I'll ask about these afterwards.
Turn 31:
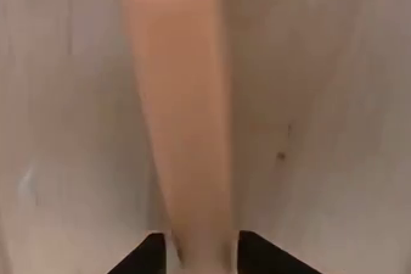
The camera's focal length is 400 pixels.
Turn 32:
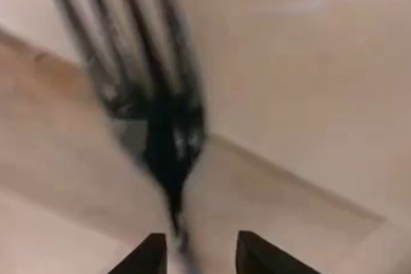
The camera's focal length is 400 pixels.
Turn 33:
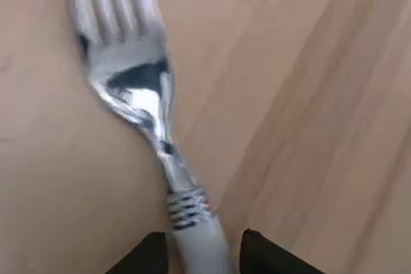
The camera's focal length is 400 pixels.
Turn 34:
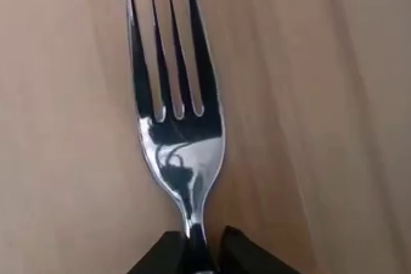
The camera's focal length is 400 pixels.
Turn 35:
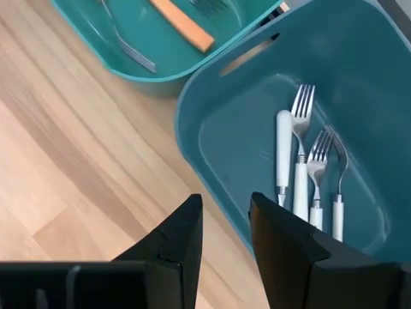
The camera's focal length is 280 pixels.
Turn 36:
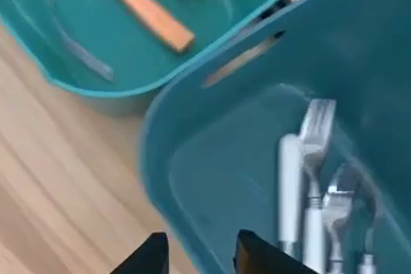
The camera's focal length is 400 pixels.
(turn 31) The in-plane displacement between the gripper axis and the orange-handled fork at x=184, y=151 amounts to 0.6 cm to the left and 2.7 cm up.
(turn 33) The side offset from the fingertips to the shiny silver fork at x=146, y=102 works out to 1.6 cm to the left.
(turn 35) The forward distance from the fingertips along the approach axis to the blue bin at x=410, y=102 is 13.2 cm.
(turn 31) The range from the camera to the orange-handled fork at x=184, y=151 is 10.1 cm.
